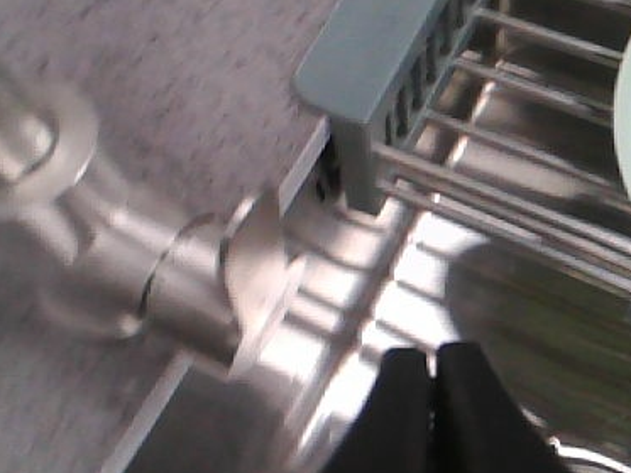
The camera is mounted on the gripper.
From the viewpoint of this photo, the spot at [466, 433] is 89 millimetres away.
From the viewpoint of this photo, the spot at [630, 142] is 348 millimetres away.
From the viewpoint of this photo, the spot at [298, 85] is 323 millimetres away.
